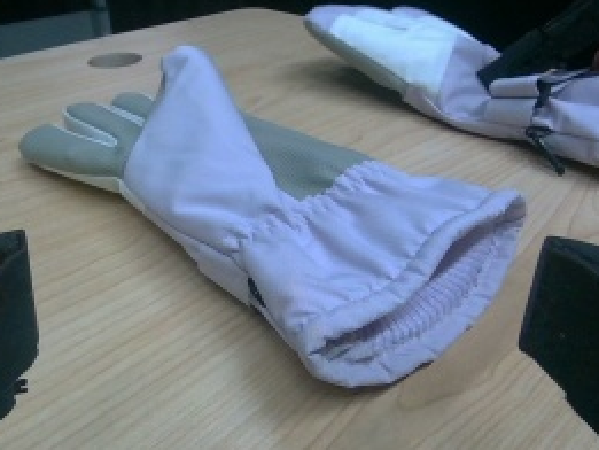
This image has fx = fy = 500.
Compare pixel x=145, y=228 with pixel x=65, y=437: which one is closer to the camera?
[A] pixel x=145, y=228 [B] pixel x=65, y=437

[B] pixel x=65, y=437

Say which is more distant from the camera: pixel x=24, y=88 or pixel x=106, y=324.
[A] pixel x=106, y=324 [B] pixel x=24, y=88

[B] pixel x=24, y=88

Pixel x=529, y=230 is how far from the camera?
[A] 13.7 in [B] 4.7 in [C] 6.7 in [D] 9.6 in

[D] 9.6 in

How far back from the lens is pixel x=551, y=288?
[A] 12.0 in [B] 3.5 in [C] 8.0 in [D] 5.3 in

[B] 3.5 in

How far does the camera sit from pixel x=313, y=148?
[A] 6.5 in [B] 9.4 in

[B] 9.4 in

